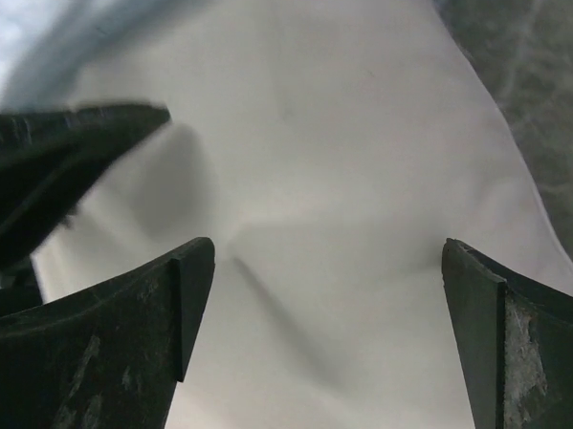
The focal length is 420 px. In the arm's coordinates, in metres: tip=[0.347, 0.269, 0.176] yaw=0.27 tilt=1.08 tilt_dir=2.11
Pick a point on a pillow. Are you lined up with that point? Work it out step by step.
Pillow: pixel (334, 159)
Where the gripper would land if lowered vertically: (328, 249)
Gap right in the picture ≈ 0.003 m
Gap up in the picture ≈ 0.032 m
Picture right, in the arm's axes = (cos(yaw), sin(yaw)) = (cos(0.27), sin(0.27)) = (0.964, 0.267)
Picture up, in the arm's axes = (-sin(yaw), cos(yaw)) = (-0.267, 0.964)
Move = gap right · picture right + gap up · picture up = 0.003 · (0.964, 0.267) + 0.032 · (-0.267, 0.964) = (-0.006, 0.032) m
Goal = tip + move = (0.347, 0.269) + (-0.006, 0.032) = (0.341, 0.301) m
Distance to move = √((-0.006)² + 0.032²) = 0.033 m
Lined up (within 0.02 m)? 0.033 ≥ 0.02, so no
